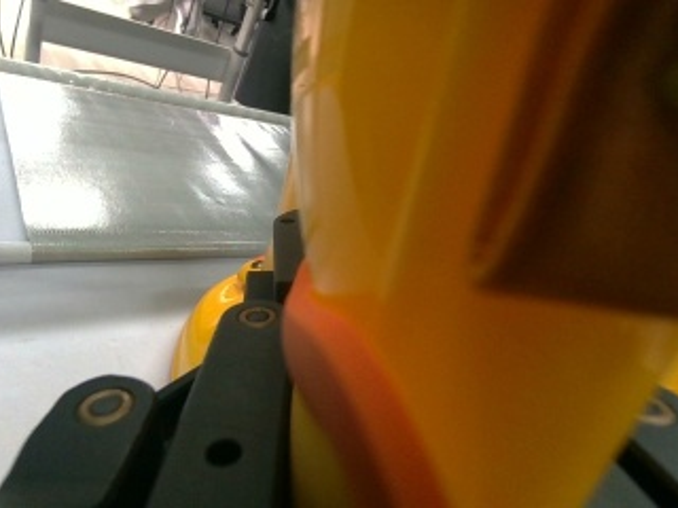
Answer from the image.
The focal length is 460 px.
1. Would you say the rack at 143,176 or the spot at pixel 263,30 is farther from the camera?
The spot at pixel 263,30 is further.
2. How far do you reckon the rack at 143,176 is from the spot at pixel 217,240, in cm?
They're about 8.5 cm apart.
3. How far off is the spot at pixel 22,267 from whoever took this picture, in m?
Approximately 0.223 m.
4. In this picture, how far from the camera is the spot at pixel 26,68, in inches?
It's about 14.9 in away.
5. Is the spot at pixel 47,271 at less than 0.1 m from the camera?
No
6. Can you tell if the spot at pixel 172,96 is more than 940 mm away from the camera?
No
